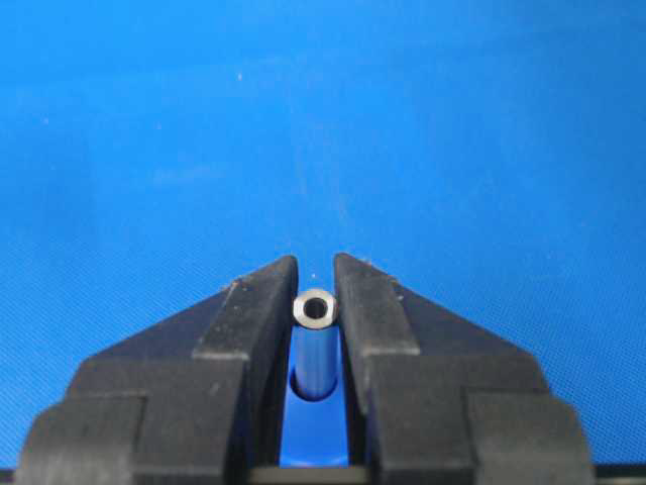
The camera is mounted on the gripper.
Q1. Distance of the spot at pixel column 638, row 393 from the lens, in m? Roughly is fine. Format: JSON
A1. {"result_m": 0.23}

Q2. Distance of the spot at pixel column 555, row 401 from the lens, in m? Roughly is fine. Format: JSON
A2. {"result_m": 0.08}

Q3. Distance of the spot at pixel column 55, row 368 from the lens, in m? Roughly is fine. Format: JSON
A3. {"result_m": 0.23}

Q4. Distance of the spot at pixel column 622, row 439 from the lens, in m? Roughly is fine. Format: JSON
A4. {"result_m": 0.22}

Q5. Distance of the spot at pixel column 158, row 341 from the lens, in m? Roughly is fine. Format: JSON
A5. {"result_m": 0.10}

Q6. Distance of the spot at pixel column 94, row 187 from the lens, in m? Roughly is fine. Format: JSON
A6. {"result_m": 0.28}

